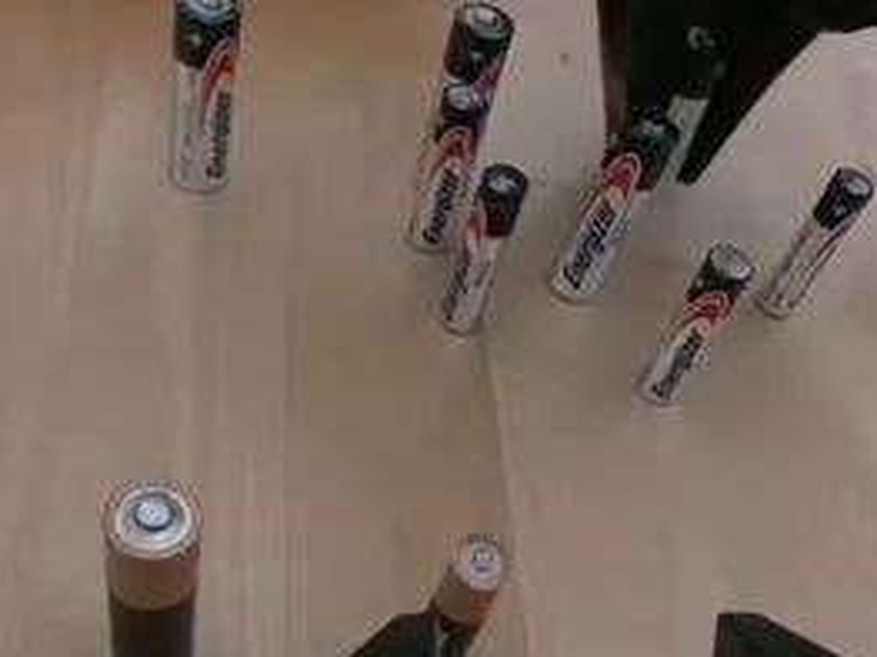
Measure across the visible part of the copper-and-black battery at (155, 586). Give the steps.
True span: about 1.3 cm
Endpoints: (108, 586), (195, 586)
Span in pixels = 195 - 108 = 87 px
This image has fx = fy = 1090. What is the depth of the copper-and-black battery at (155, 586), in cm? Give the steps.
Depth = focal length * true span / span in pixels = 1090 * 1.3 / 87 = 16.3 cm
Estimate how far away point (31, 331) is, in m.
0.225
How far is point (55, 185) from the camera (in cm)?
24.9
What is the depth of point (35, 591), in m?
0.193
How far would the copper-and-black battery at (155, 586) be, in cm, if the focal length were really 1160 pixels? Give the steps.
Depth = focal length * true span / span in pixels = 1160 * 1.3 / 87 = 17.3 cm
